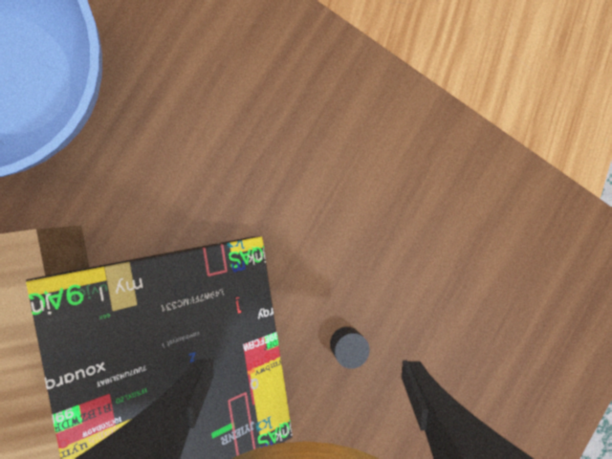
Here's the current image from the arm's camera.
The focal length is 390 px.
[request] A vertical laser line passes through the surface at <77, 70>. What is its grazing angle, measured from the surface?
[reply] 51°
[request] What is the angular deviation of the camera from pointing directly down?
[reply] 9°
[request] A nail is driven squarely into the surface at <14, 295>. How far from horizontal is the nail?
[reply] 90°
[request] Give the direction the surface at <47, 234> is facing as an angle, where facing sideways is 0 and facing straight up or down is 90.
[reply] 0°
